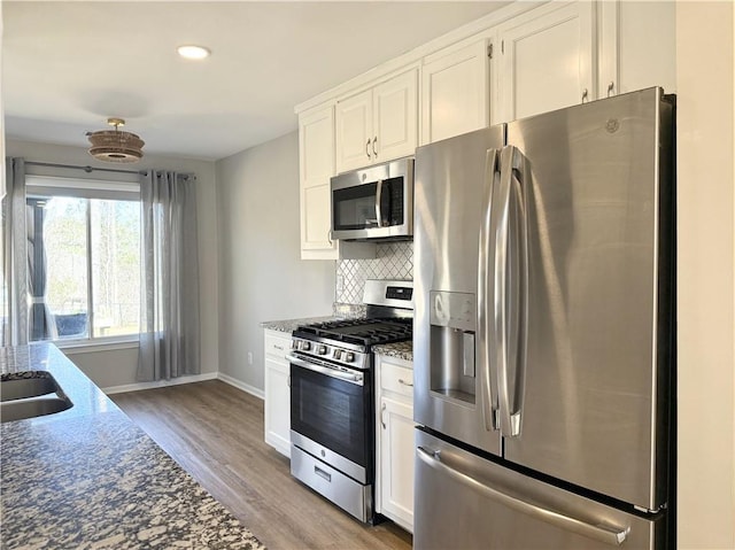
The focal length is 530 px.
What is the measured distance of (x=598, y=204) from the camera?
142cm

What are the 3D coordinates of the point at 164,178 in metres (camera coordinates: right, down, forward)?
(-2.06, -0.98, 5.36)

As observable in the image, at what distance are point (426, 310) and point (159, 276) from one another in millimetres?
4139

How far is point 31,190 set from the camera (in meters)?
4.89

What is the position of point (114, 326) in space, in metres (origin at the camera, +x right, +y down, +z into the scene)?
(-2.59, 0.53, 5.39)

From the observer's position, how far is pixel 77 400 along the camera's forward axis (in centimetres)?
166

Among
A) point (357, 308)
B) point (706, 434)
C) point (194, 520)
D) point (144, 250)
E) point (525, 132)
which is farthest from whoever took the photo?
point (144, 250)

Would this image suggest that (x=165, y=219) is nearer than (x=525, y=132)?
No

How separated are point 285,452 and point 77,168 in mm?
3527

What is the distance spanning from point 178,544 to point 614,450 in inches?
44.7

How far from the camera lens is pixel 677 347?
1339mm

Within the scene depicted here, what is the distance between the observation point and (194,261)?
5582 mm

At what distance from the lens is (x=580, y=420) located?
1.48m

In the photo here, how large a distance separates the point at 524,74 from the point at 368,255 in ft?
5.33

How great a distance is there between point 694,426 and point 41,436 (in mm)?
1607

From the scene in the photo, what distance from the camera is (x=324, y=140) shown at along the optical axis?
336 cm

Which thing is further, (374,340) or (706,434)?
(374,340)

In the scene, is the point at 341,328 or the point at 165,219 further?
the point at 165,219

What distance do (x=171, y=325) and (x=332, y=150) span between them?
3089 mm

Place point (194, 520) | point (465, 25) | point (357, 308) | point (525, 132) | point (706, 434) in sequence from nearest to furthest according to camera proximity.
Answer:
point (194, 520), point (706, 434), point (525, 132), point (465, 25), point (357, 308)

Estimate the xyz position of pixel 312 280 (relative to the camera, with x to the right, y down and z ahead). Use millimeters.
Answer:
(-446, 47, 4309)

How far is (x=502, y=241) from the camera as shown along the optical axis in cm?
157

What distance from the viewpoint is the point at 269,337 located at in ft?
11.3
